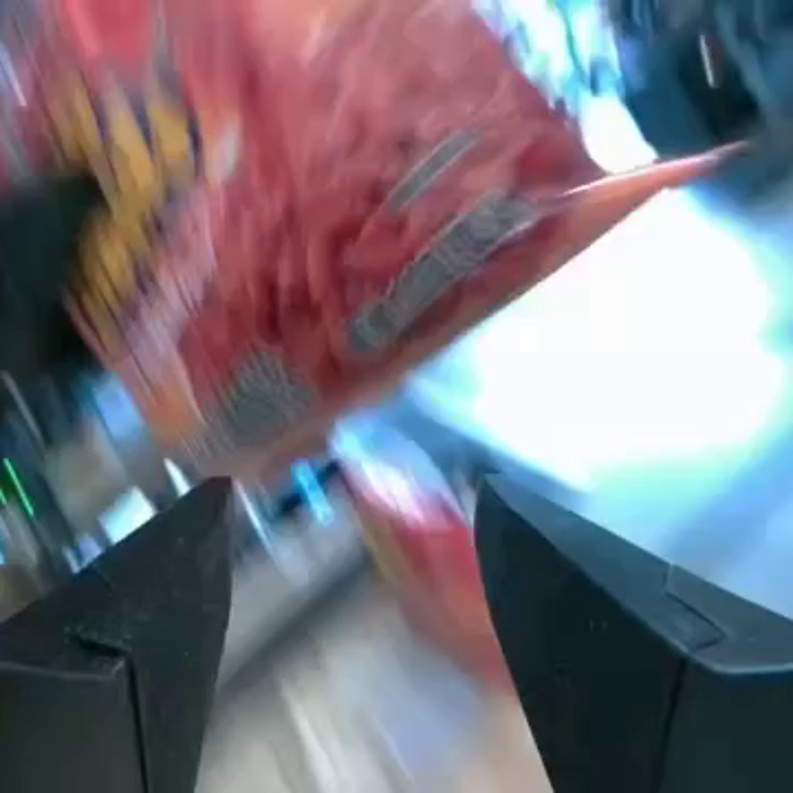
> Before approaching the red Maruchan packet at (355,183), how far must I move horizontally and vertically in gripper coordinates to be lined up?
left 0.2 cm, then up 4.7 cm
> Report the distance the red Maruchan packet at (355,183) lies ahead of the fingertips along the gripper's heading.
~2.7 cm
